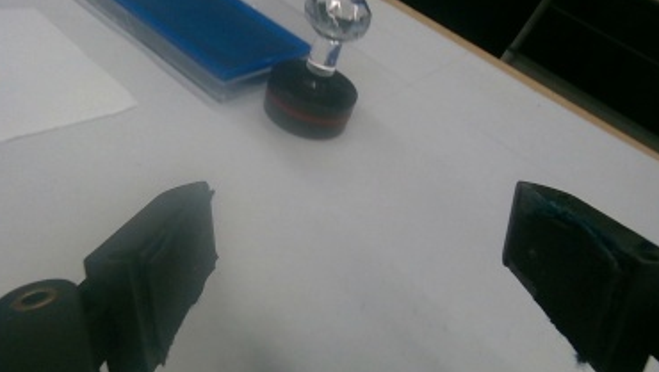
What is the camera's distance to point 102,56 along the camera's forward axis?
0.716ft

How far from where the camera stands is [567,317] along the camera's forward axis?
75 millimetres

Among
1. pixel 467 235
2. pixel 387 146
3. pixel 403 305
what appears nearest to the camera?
pixel 403 305

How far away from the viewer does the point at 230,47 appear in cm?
23.9

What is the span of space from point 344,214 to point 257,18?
0.171m

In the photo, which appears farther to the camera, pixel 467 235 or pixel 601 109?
pixel 601 109

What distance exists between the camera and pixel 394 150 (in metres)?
0.242

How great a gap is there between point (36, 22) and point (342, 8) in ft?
0.581

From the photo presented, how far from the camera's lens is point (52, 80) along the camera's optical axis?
19.1 centimetres

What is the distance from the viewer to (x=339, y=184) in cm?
20.4

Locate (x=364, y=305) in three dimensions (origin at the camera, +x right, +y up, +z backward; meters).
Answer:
(0.014, -0.049, -0.157)

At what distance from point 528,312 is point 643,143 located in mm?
1639

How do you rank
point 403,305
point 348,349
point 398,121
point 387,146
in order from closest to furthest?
point 348,349
point 403,305
point 387,146
point 398,121

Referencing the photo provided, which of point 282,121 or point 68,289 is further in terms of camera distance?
point 282,121

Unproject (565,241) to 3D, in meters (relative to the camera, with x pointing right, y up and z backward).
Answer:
(0.047, -0.011, -0.076)

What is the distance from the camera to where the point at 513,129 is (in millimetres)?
321

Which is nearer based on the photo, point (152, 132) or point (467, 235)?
point (152, 132)

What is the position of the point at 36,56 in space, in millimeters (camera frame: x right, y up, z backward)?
(-153, 68, -201)

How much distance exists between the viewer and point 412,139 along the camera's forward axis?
0.258 meters

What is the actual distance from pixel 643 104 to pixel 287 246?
5.532 feet

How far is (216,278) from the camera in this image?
0.474 ft

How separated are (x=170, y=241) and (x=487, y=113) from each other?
0.311 metres

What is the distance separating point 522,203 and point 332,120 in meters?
0.142
